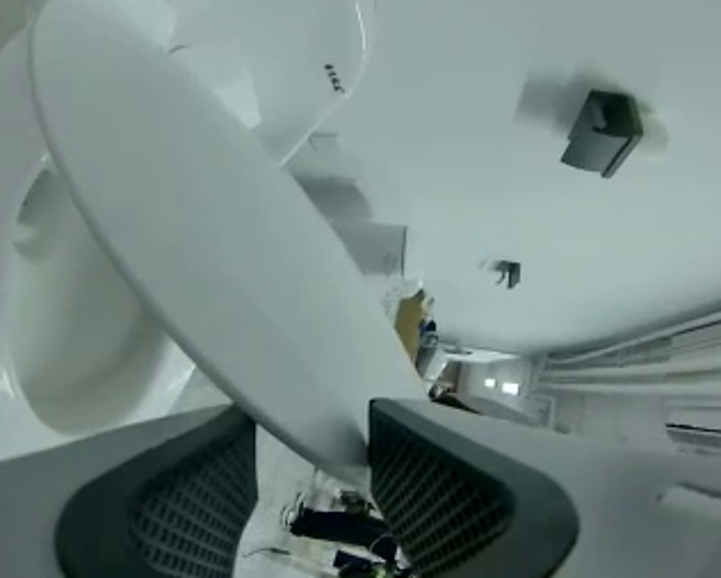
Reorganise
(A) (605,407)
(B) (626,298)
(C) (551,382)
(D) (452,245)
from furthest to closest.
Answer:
1. (C) (551,382)
2. (A) (605,407)
3. (B) (626,298)
4. (D) (452,245)

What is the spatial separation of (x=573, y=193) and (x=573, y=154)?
0.369m

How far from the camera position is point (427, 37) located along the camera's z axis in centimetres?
55.6

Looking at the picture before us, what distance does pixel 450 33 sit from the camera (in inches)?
21.14

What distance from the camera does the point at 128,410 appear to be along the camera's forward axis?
0.337 m

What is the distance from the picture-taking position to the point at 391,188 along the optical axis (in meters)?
1.170

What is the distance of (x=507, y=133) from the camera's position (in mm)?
787

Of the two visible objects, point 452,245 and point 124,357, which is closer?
point 124,357

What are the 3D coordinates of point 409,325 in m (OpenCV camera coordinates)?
(0.340, 0.255, 2.416)

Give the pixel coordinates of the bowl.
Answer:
(35,289)

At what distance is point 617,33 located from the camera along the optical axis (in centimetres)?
44.6

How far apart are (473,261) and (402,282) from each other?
0.723 m

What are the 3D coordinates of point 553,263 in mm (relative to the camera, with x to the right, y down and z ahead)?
(927, -100, 1574)

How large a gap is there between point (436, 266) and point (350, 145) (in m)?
1.098

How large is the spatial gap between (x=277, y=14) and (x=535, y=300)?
2.308 meters

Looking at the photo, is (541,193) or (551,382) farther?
(551,382)

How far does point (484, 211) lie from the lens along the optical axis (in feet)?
3.993

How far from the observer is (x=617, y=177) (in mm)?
851
